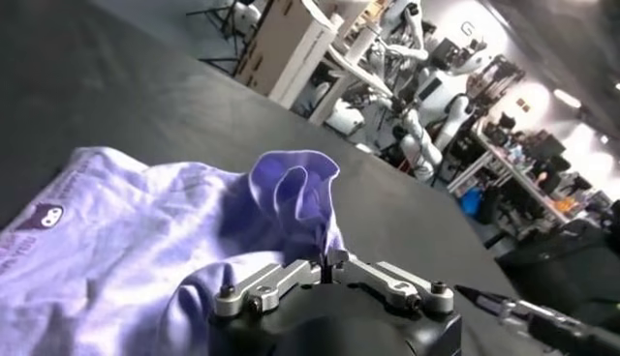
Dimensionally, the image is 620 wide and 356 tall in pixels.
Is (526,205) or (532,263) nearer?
(532,263)

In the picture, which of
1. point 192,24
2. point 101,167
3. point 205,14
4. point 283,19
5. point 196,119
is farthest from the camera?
point 205,14

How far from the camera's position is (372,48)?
100.81 inches

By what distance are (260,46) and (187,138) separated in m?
1.467

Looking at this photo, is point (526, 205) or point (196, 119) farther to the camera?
point (526, 205)

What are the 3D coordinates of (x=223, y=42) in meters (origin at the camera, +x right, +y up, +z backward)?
(-0.833, 1.307, -3.027)

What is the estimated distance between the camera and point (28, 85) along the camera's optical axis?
0.297 meters

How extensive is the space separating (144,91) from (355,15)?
2.163 m

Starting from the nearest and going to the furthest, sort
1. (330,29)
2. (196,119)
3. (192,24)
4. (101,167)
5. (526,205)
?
(101,167), (196,119), (330,29), (192,24), (526,205)

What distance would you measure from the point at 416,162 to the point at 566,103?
4.886m

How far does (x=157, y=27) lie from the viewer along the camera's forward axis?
7.919ft

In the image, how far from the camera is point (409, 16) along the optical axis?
8.457 ft

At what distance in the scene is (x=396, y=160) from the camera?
2325mm

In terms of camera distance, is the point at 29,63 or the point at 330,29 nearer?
the point at 29,63

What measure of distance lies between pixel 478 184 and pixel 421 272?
3.884m

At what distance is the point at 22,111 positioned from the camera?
0.897 ft

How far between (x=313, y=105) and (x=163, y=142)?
2.695m

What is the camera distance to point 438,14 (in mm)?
7053

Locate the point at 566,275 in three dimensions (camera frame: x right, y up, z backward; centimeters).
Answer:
(116.2, -43.7, -143.2)

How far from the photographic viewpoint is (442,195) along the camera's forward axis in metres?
0.847

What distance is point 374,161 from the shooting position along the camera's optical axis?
721 millimetres

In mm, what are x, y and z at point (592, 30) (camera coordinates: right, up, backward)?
(4505, 2373, -5056)

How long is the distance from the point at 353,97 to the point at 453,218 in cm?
171.6
